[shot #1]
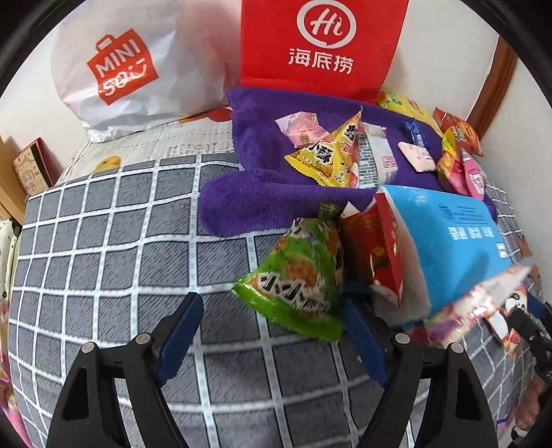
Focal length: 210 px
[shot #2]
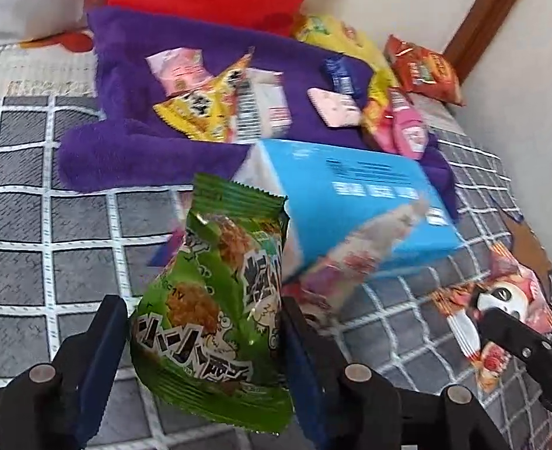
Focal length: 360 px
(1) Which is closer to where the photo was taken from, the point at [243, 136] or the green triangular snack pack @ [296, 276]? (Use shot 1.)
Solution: green triangular snack pack @ [296, 276]
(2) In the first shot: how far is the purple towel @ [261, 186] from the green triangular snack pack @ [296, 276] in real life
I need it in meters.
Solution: 0.059
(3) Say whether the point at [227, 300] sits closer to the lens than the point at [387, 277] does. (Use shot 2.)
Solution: Yes
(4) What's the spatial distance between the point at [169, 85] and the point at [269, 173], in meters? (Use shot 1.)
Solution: 0.207
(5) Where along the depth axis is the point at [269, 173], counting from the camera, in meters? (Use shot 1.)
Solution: 0.136
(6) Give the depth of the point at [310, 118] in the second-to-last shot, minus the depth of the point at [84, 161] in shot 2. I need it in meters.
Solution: 0.029
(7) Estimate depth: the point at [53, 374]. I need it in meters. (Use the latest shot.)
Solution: 0.065
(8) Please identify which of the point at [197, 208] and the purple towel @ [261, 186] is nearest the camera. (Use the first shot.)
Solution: purple towel @ [261, 186]
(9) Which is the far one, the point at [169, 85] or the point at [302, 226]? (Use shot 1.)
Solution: point at [169, 85]
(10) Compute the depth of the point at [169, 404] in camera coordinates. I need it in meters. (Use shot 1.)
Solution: 0.088
